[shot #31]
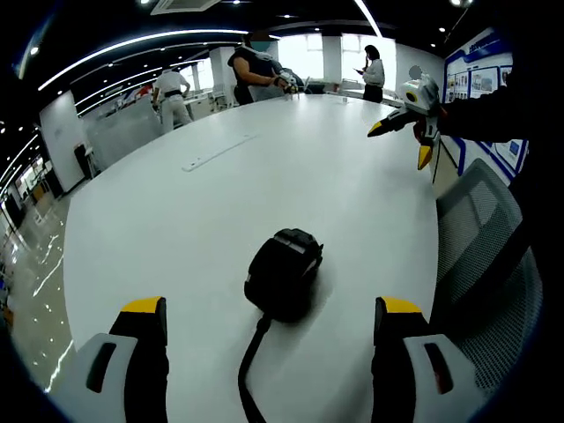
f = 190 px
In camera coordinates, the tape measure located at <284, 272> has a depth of 0.146 metres.
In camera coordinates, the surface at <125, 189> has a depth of 0.433 metres.
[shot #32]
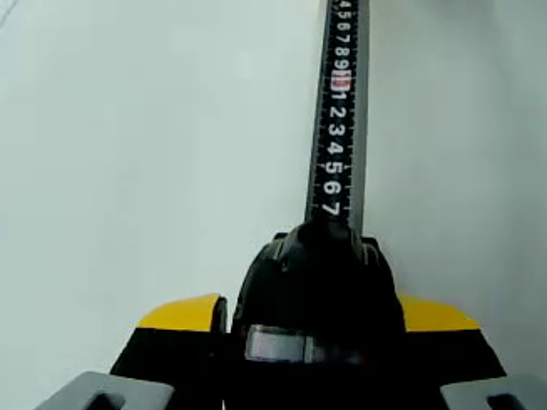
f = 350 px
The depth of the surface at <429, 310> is 0.097 metres.
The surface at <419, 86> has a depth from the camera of 0.186 metres.
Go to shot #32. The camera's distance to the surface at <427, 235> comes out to 0.164 metres.
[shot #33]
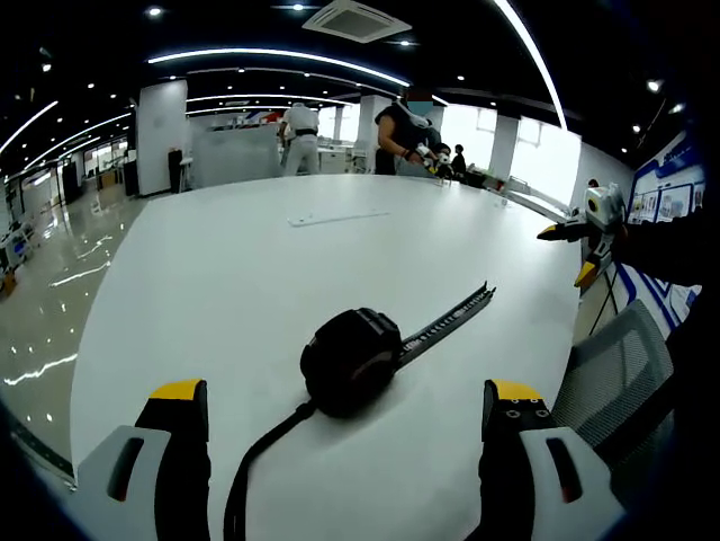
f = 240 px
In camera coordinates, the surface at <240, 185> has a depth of 0.891 metres.
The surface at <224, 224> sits 0.518 metres from the camera.
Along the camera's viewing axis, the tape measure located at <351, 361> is 0.159 metres out.
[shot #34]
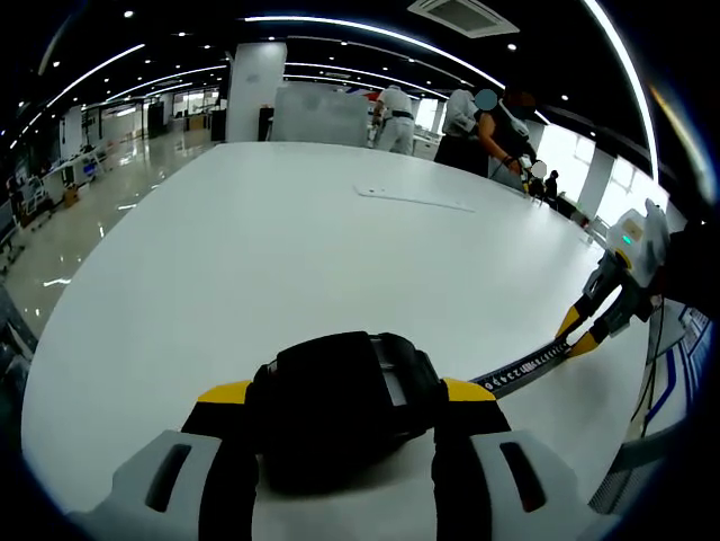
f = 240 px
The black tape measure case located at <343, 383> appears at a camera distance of 0.071 metres.
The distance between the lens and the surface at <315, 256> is 0.271 metres.
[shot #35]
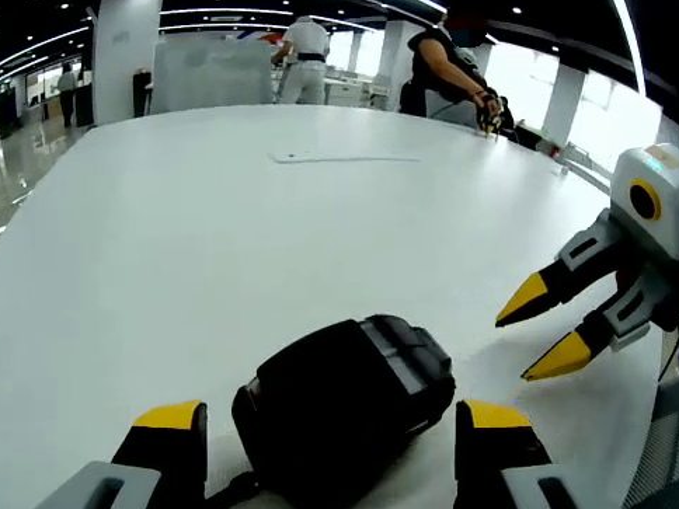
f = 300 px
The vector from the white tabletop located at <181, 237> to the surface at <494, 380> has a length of 0.301 metres.
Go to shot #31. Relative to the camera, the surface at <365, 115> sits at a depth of 0.907 metres.
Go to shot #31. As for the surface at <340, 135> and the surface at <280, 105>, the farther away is the surface at <280, 105>.
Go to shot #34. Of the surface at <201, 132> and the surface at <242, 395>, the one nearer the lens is the surface at <242, 395>.
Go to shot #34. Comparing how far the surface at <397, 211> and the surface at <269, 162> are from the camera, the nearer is the surface at <397, 211>.
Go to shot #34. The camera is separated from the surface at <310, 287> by 0.229 metres.
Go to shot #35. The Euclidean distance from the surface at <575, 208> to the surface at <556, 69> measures 5.362 metres.
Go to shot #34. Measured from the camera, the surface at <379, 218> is 0.382 metres away.
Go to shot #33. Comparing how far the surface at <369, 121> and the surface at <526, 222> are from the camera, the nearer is the surface at <526, 222>.
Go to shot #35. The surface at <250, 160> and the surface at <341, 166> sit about 0.150 metres from each other.
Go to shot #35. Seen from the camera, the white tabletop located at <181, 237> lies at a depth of 0.262 metres.
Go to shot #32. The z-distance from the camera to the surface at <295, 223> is 0.176 metres.
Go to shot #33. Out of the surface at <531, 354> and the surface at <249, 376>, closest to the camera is the surface at <249, 376>.
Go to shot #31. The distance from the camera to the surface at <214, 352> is 0.157 metres.
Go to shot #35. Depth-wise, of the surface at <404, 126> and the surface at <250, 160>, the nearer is the surface at <250, 160>.
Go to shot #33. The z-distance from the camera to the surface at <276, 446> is 0.158 metres.
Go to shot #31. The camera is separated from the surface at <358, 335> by 0.165 metres.
